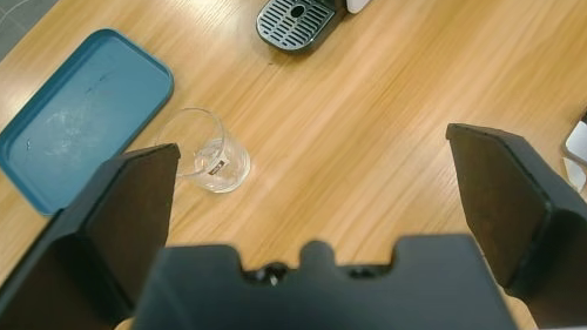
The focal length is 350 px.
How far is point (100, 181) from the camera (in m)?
0.086
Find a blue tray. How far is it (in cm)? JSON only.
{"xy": [109, 88], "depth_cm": 47.0}
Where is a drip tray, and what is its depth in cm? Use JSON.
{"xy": [291, 20], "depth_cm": 42.6}
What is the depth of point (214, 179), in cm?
37.2
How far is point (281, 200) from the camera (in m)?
0.390
